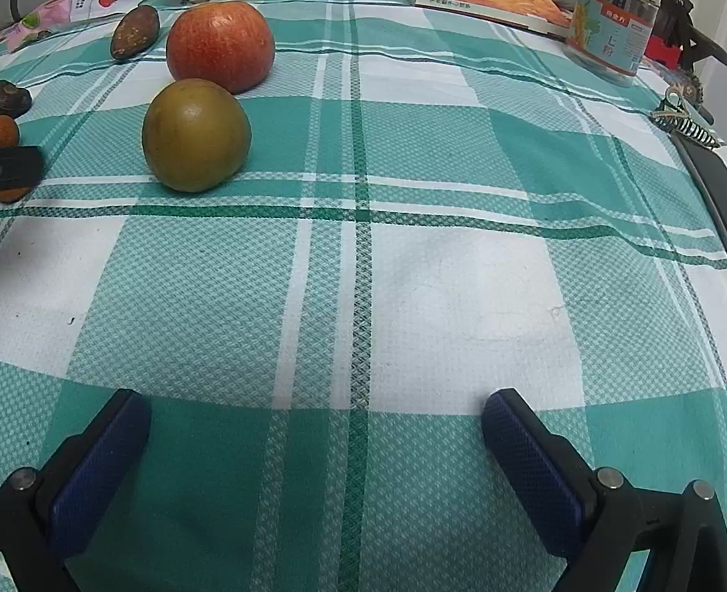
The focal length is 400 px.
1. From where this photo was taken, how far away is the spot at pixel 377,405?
Estimated at 11.4 centimeters.
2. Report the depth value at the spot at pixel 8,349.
It's 10.4 centimeters away.
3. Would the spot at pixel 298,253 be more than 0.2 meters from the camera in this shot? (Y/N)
N
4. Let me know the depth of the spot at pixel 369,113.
I'd estimate 20.2 centimeters.
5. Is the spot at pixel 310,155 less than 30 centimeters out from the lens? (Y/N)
Y
